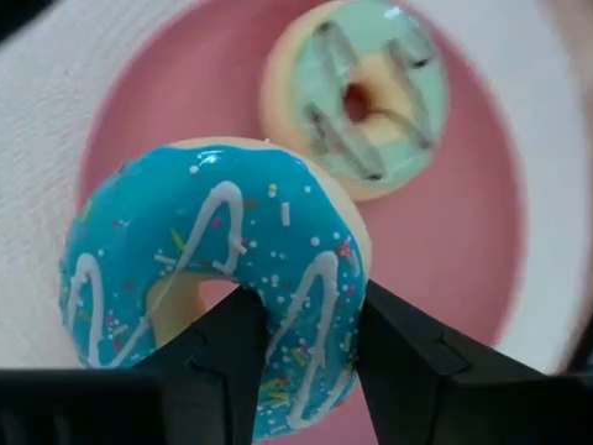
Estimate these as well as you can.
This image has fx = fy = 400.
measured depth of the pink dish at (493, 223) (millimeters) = 202
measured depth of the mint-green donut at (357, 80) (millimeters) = 162
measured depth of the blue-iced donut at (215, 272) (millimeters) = 86
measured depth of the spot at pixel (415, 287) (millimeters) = 196
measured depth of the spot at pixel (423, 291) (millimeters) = 197
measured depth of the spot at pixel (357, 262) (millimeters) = 87
